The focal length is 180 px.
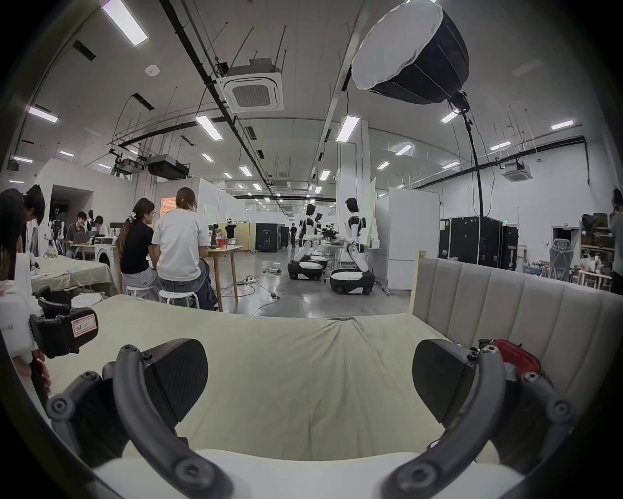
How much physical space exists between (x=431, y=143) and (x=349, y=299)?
7.084m

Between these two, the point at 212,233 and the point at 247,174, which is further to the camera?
the point at 247,174

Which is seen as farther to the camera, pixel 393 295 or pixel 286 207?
pixel 286 207

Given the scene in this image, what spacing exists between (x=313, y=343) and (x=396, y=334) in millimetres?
386

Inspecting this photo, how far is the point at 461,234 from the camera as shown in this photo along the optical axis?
3.079m

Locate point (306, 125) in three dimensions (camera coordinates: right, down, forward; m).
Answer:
(-0.169, -4.235, 5.378)

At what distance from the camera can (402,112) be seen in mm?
4141

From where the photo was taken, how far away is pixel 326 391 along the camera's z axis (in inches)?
16.65

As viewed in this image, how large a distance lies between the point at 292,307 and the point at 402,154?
7066mm

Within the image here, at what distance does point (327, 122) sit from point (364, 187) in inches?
93.26

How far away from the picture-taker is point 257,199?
7471 millimetres

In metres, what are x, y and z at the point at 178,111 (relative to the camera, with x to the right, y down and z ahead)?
(-3.670, -3.794, 3.219)

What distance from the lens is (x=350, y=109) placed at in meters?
4.505

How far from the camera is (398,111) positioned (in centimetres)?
414.4

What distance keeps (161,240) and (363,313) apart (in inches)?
86.36

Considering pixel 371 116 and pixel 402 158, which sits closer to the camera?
pixel 371 116

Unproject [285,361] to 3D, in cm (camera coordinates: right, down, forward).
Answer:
(-9.3, 38.6, 56.2)

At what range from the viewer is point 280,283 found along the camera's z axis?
3.319 meters

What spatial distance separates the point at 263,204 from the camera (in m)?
7.527

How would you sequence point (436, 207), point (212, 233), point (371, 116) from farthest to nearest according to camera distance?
1. point (371, 116)
2. point (436, 207)
3. point (212, 233)

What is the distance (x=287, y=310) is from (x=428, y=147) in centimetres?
797.2

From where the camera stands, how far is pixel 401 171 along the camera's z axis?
257.25 inches

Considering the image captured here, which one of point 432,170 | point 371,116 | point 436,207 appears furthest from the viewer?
point 432,170
